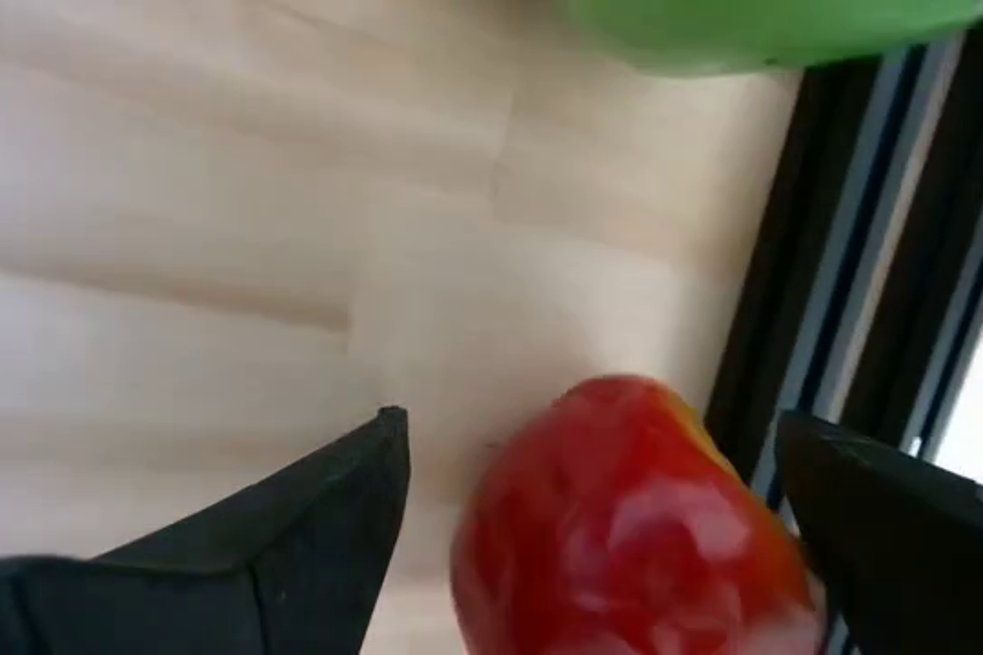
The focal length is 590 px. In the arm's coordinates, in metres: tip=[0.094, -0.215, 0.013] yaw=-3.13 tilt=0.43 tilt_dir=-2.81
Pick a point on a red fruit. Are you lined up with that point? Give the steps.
Red fruit: pixel (627, 528)
Spot straight below the gripper: (604, 430)
Gap right in the picture ~ -0.008 m, after correcting for the viewing angle (in raw pixels, the point is right of the landing spot)
Gap up in the picture ~ -0.007 m
Picture right, in the arm's axes = (cos(yaw), sin(yaw)) = (cos(-3.13), sin(-3.13)) = (-1.000, -0.012)
Picture up, in the arm's axes = (-sin(yaw), cos(yaw)) = (0.012, -1.000)
Move = gap right * picture right + gap up * picture up = -0.008 * (-1.000, -0.012) + (-0.007) * (0.012, -1.000) = (0.008, 0.007) m
Target = tip + move = (0.094, -0.215) + (0.008, 0.007) = (0.102, -0.208) m
Length of the move = sqrt(0.008**2 + 0.007**2) = 0.011 m
Lined up (within 0.02 m)? 0.011 < 0.02, so yes
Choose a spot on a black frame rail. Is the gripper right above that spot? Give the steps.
Black frame rail: pixel (825, 273)
Spot straight below the gripper: (604, 430)
Gap right in the picture ~ 0.057 m
Gap up in the picture ~ 0.025 m
Picture right, in the arm's axes = (cos(yaw), sin(yaw)) = (cos(-3.13), sin(-3.13)) = (-1.000, -0.012)
Picture up, in the arm's axes = (-sin(yaw), cos(yaw)) = (0.012, -1.000)
Move = gap right * picture right + gap up * picture up = 0.057 * (-1.000, -0.012) + 0.025 * (0.012, -1.000) = (-0.057, -0.026) m
Target = tip + move = (0.094, -0.215) + (-0.057, -0.026) = (0.037, -0.241) m
Length of the move = sqrt((-0.057)**2 + (-0.026)**2) = 0.063 m
Lined up (within 0.02 m)? 0.063 >= 0.02, so no
